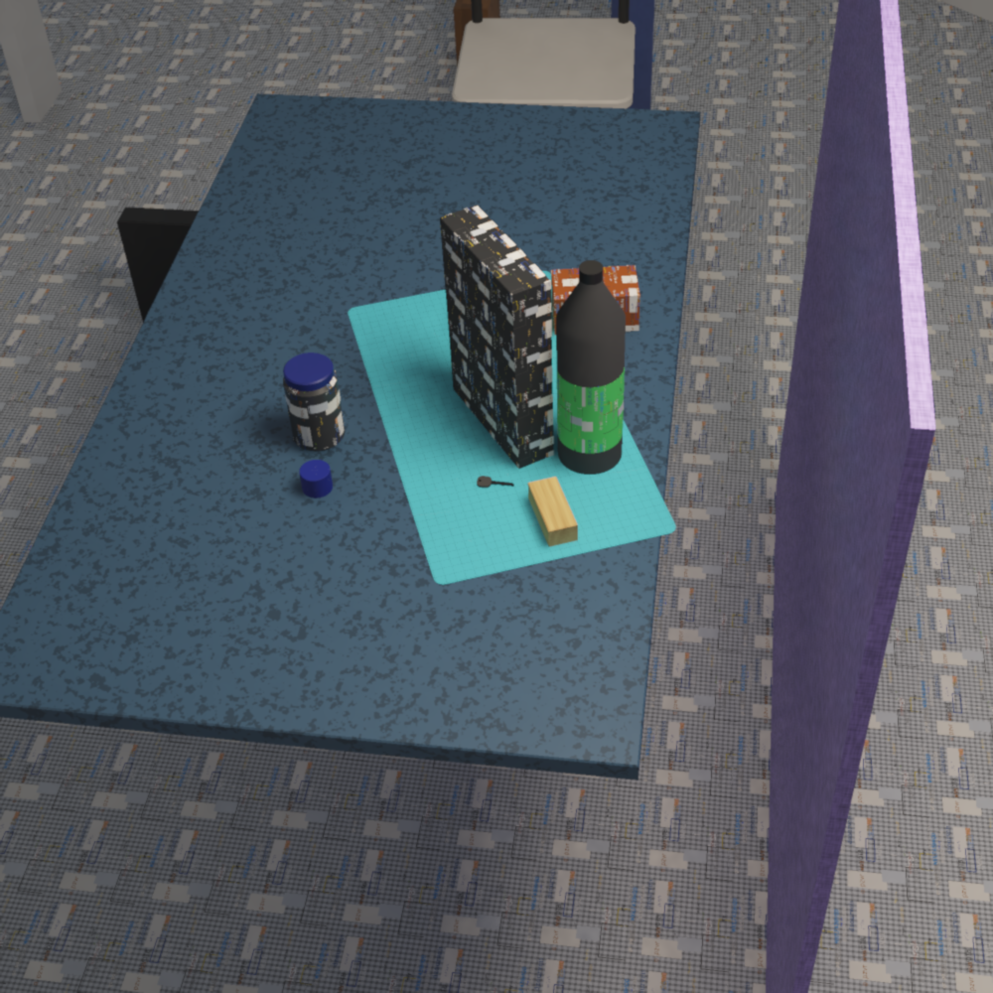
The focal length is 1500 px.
Find the distance between point column 842, row 963 and the camera. Use meters. Roughly is fine. Format: JSON
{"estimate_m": 2.5}
Give me the depth of the key near column 488, row 482. Use meters. Roughly is fine. Format: JSON
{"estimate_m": 2.0}
What's the z-distance of the bottle near column 590, row 374 from the camera, in meters? Roughly is fine. Format: JSON
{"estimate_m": 1.9}
Hey, which is nearer the camera, the block near column 552, row 511 or point column 35, row 53? Format: JSON
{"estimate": "block near column 552, row 511"}
Of point column 415, row 700 and point column 571, row 288, which is a longer way from the camera? Format: JSON
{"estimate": "point column 571, row 288"}
